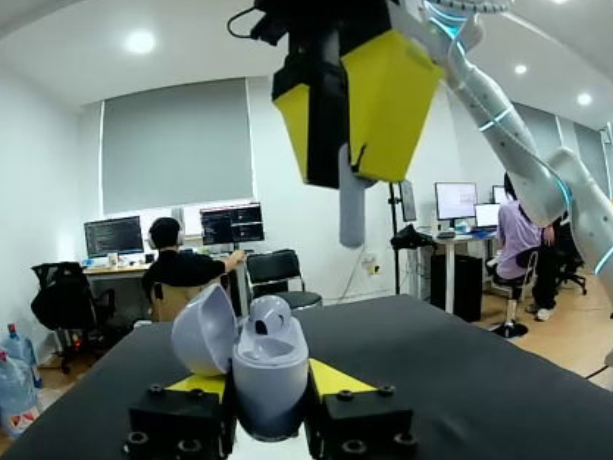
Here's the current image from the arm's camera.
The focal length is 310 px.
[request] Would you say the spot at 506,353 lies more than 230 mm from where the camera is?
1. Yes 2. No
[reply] 1
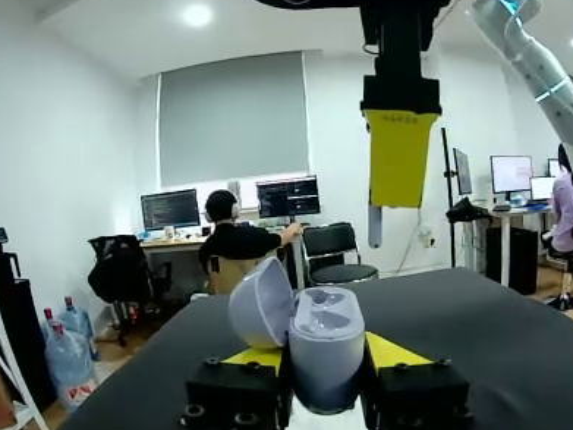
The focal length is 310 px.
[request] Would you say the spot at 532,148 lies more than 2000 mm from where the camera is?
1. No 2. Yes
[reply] 2
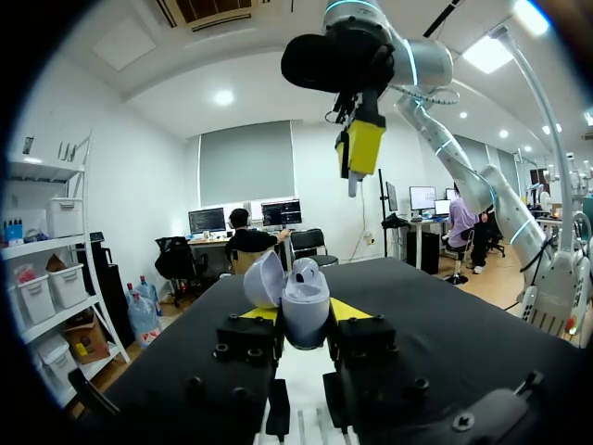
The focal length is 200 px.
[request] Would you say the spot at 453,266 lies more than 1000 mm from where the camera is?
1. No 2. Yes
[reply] 2
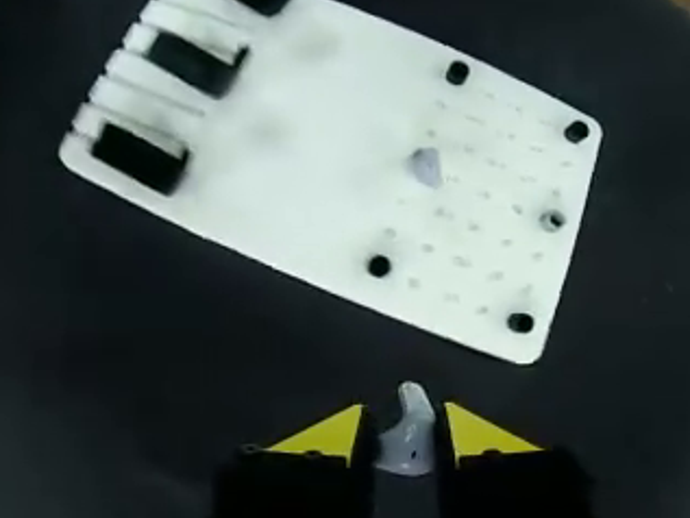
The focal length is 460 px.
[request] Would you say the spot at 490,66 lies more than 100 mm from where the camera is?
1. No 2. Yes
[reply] 2
